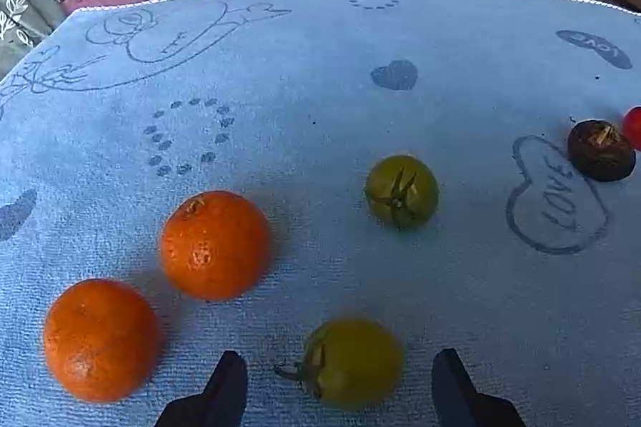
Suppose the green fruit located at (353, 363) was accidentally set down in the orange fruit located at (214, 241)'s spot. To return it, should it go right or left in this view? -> right
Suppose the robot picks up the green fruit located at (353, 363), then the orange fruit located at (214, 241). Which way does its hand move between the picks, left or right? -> left
